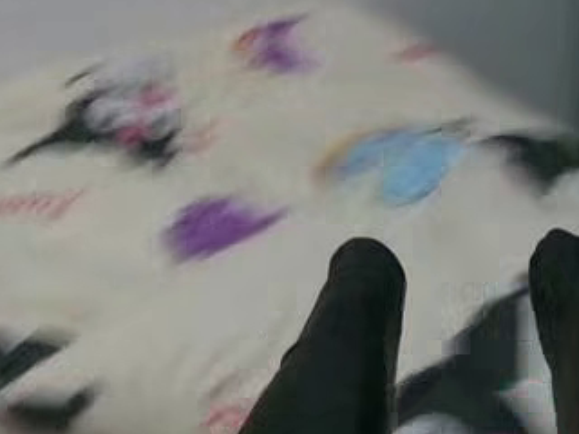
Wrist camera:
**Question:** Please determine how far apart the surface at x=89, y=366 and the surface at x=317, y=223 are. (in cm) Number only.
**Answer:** 22

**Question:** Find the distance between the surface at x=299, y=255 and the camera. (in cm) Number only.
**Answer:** 63

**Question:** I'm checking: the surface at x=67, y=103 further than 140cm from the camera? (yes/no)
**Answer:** no

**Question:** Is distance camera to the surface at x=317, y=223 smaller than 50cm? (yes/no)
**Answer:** no

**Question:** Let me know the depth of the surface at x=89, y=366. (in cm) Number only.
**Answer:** 61

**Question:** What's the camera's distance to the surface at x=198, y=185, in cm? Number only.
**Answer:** 84

